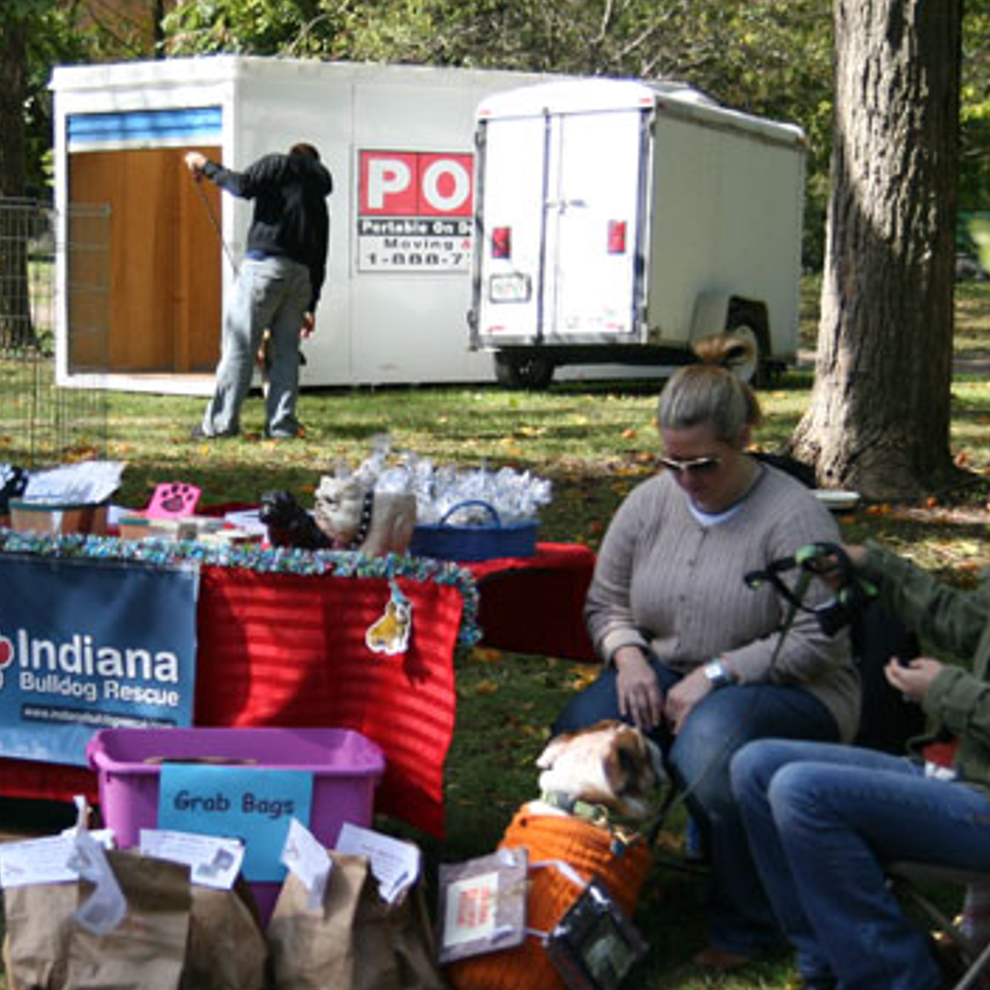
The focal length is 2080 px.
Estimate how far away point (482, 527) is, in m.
5.38
